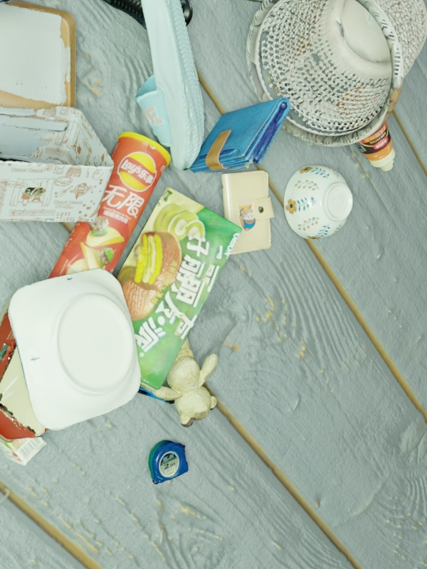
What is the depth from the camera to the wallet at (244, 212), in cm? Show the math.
Opposite edges: (241, 171), (253, 251)
Real span across the view: about 11.6 cm
Span in pixels = sqrt((253 - 241)^2 + (251 - 171)^2) = 81 px
Focal length: about 730 px
Depth = focal length * real span / span in pixels = 730 * 11.6 / 81 = 104.5 cm
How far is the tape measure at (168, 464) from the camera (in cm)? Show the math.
Opposite edges: (163, 440), (163, 482)
Real span across the view: about 5.8 cm
Span in pixels = 482 - 440 = 42 px
Depth = focal length * real span / span in pixels = 730 * 5.8 / 42 = 100.8 cm
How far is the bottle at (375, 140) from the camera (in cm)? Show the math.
Opposite edges: (394, 94), (391, 170)
Real span across the view: about 11.9 cm
Span in pixels = sqrt((394 - 391)^2 + (170 - 94)^2) = 76 px
Depth = focal length * real span / span in pixels = 730 * 11.9 / 76 = 114.3 cm
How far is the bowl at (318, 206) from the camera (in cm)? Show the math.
Opposite edges: (318, 165), (318, 239)
Real span across the view: about 11.1 cm
Span in pixels = 239 - 165 = 74 px
Depth = focal length * real span / span in pixels = 730 * 11.1 / 74 = 109.5 cm
